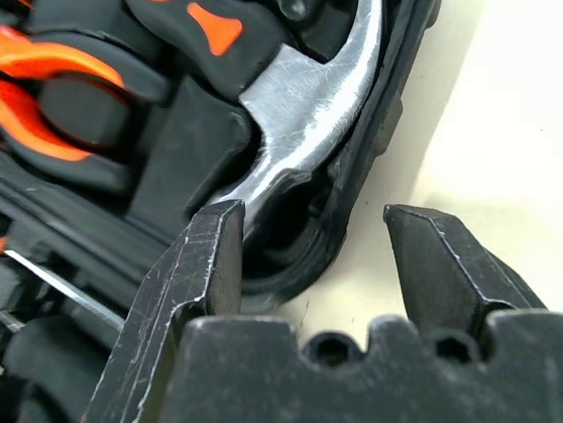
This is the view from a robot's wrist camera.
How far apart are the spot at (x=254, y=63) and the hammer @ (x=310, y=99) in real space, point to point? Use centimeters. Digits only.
2.1
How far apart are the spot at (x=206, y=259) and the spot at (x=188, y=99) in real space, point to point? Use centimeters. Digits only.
7.7
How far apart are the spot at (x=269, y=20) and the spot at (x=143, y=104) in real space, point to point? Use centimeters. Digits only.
5.5
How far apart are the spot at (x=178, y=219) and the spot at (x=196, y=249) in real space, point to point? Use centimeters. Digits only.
6.0
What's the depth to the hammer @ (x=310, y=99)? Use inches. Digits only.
4.4
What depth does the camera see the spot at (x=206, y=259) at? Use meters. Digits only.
0.071
